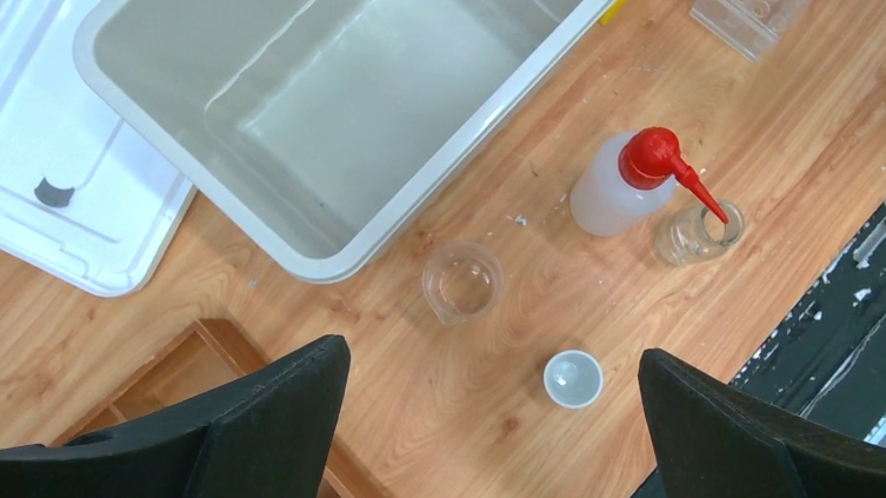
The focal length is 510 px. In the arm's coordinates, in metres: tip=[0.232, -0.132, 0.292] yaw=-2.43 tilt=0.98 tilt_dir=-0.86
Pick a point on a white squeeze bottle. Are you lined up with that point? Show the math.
White squeeze bottle: at (625, 187)
Going straight down, the gripper lands at: (492, 344)
Offset right in the image ≈ 0.084 m
Offset up in the image ≈ 0.103 m
Image right, in the arm's axes = (cos(yaw), sin(yaw)) = (cos(-2.43), sin(-2.43)) = (-0.757, -0.653)
Image up, in the arm's axes = (-sin(yaw), cos(yaw)) = (0.653, -0.757)
Move = offset right × image right + offset up × image up = 0.084 × (-0.757, -0.653) + 0.103 × (0.653, -0.757) = (0.004, -0.133) m
New position = tip + move = (0.232, -0.132) + (0.004, -0.133) = (0.236, -0.265) m
Length of the move = √(0.004² + (-0.133)²) = 0.133 m
Lined up (within 0.02 m)? 0.133 ≥ 0.02, so no
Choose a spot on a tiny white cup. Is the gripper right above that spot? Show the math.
Tiny white cup: at (573, 371)
Going straight down, the gripper lands at: (492, 344)
Offset right in the image ≈ 0.065 m
Offset up in the image ≈ -0.019 m
Image right, in the arm's axes = (cos(yaw), sin(yaw)) = (cos(-2.43), sin(-2.43)) = (-0.757, -0.653)
Image up, in the arm's axes = (-sin(yaw), cos(yaw)) = (0.653, -0.757)
Move = offset right × image right + offset up × image up = 0.065 × (-0.757, -0.653) + (-0.019) × (0.653, -0.757) = (-0.062, -0.028) m
New position = tip + move = (0.232, -0.132) + (-0.062, -0.028) = (0.170, -0.160) m
Length of the move = √((-0.062)² + (-0.028)²) = 0.068 m
Lined up (within 0.02 m)? 0.068 ≥ 0.02, so no
